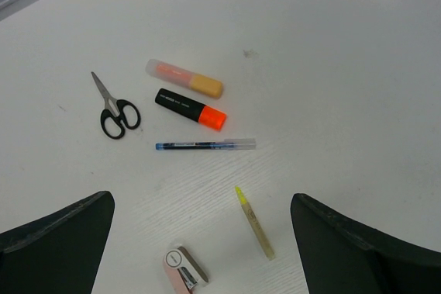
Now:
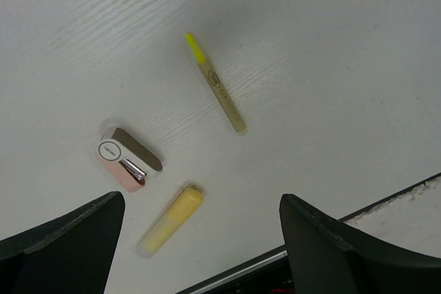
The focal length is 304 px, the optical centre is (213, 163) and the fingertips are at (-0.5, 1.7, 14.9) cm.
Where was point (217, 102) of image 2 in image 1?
[253, 232]
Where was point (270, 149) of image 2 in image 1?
[294, 274]
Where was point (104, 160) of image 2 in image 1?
[168, 266]
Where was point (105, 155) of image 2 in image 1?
[170, 262]
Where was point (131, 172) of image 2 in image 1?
[184, 280]
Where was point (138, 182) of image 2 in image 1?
[188, 291]
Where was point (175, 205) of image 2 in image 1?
out of view
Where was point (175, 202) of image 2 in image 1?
out of view
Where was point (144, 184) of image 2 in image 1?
out of view
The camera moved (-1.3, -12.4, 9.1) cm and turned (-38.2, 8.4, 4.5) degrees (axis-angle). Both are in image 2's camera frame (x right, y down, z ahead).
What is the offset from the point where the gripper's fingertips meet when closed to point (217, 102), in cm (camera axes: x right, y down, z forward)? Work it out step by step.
Match in image 1: (253, 232)
Lens distortion: small
Corrected for the turn = (253, 232) rotated by (38.2, -8.4, -4.5) degrees = (205, 17)
Shift in y = 17 - 102 = -85 px
Pixels from centre = 17 - 163 = -146 px
Depth = (focal length · move down - pixels from centre · move ahead) / shift = (304 · (-12.4) - (-146) · 9.1) / (-85) = (-3769.6 - (-1328.6)) / (-85) = -2441 / (-85) = 28.7 cm
Right of the camera = (x - centre x) · depth / focal length = (217 - 213) · 28.7 / 304 = 0.4 cm
Down from the camera = (y - centre y) · depth / focal length = (102 - 163) · 28.7 / 304 = -5.8 cm
Offset = (right, down, depth) - fingertips = (0.4, -5.8, 28.7) - (-0.5, 1.7, 14.9) = (0.9, -7.5, 13.8) cm
Between the fingers? no
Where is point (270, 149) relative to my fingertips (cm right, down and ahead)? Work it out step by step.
Match in image 1: (294, 274)
Lens distortion: small
Corrected for the turn = (294, 274) rotated by (38.2, -8.4, -4.5) degrees = (246, 58)
Shift in y = 58 - 149 = -91 px
Pixels from centre = 58 - 163 = -105 px
Depth = (focal length · move down - pixels from centre · move ahead) / shift = (304 · (-12.4) - (-105) · 9.1) / (-91) = (-3769.6 - (-955.5)) / (-91) = -2814.1 / (-91) = 30.9 cm
Right of the camera = (x - centre x) · depth / focal length = (270 - 213) · 30.9 / 304 = 5.8 cm
Down from the camera = (y - centre y) · depth / focal length = (149 - 163) · 30.9 / 304 = -1.4 cm
Offset = (right, down, depth) - fingertips = (5.8, -1.4, 30.9) - (-0.5, 1.7, 14.9) = (6.3, -3.1, 16.0) cm
Between the fingers? no
